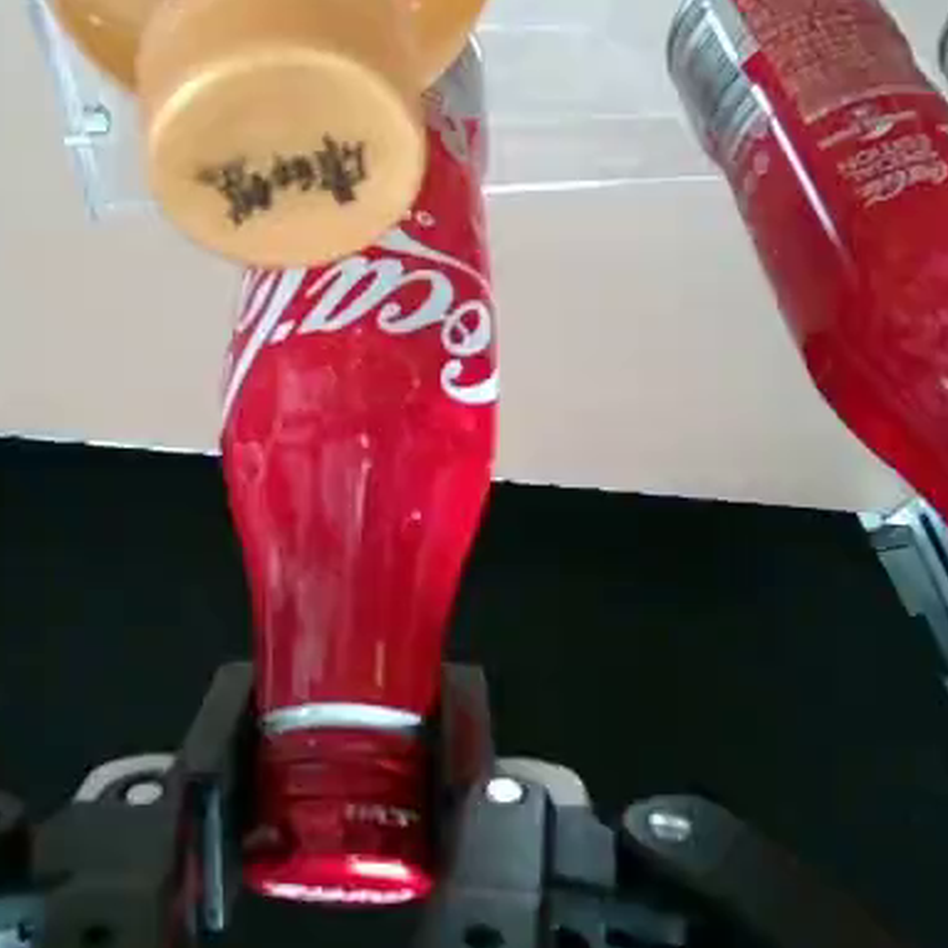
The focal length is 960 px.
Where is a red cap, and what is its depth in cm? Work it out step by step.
Pixel: (337, 835)
Opposite edges: (339, 731), (339, 904)
Span in pixels = 904 - 731 = 173 px
Actual span ≈ 2.1 cm
Distance = focal length × actual span / span in pixels = 960 × 2.1 / 173 = 11.7 cm
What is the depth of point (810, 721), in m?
0.731
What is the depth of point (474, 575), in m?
0.699
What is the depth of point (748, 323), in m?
0.626
